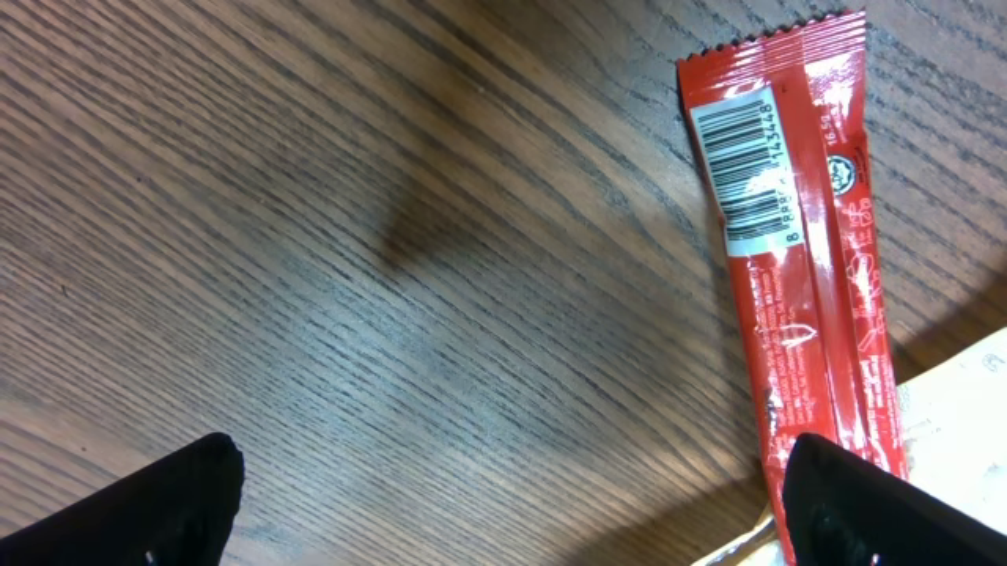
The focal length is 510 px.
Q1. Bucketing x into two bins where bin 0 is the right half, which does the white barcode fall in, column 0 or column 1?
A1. column 0

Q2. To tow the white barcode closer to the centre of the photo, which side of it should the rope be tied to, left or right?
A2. left

